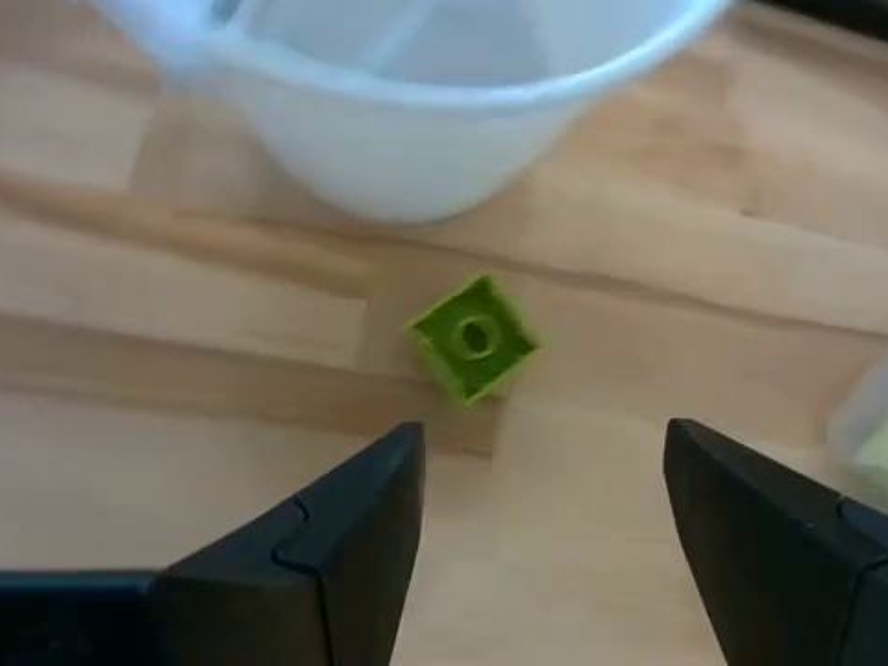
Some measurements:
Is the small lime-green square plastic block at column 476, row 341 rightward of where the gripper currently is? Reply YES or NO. NO
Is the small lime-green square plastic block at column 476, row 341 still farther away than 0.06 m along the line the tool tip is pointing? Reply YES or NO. YES
